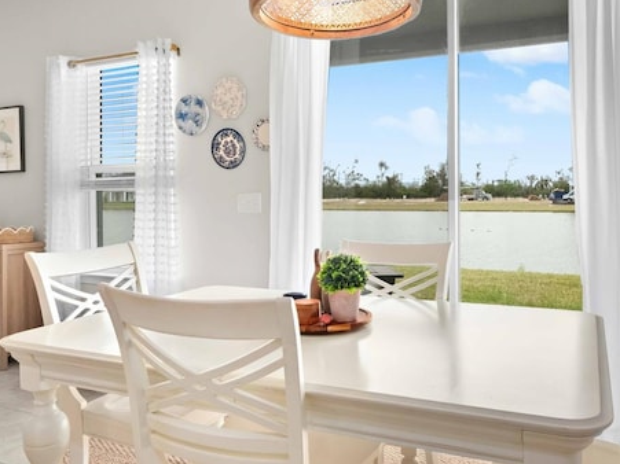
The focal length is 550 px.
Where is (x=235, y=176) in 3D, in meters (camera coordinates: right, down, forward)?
(-0.45, -0.35, 3.47)

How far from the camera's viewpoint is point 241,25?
11.1ft

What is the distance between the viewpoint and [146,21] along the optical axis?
3768 millimetres

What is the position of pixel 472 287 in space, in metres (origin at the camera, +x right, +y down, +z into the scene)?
(0.90, 0.31, 3.00)

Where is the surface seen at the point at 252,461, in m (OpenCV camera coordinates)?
(-0.11, 0.46, 1.12)

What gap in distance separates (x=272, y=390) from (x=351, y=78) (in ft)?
7.81

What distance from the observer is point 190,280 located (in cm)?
366

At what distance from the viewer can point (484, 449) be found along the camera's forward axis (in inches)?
39.4

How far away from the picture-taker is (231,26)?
11.2ft

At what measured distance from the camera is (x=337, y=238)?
3279 mm

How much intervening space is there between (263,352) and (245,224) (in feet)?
8.00

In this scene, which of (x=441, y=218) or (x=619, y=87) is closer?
(x=619, y=87)

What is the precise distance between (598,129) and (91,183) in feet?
10.8

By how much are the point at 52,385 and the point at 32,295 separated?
9.49ft

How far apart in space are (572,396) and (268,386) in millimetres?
618

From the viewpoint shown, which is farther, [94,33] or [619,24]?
[94,33]

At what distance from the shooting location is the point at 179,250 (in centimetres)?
366

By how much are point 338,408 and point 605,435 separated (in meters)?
1.94

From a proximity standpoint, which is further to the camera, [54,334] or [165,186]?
[165,186]

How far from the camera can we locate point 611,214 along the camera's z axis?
2.42 meters

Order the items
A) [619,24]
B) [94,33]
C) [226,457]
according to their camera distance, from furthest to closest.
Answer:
[94,33] → [619,24] → [226,457]

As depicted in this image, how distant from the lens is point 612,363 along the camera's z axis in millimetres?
2427

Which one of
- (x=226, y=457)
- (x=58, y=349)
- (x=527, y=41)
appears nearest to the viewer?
(x=226, y=457)
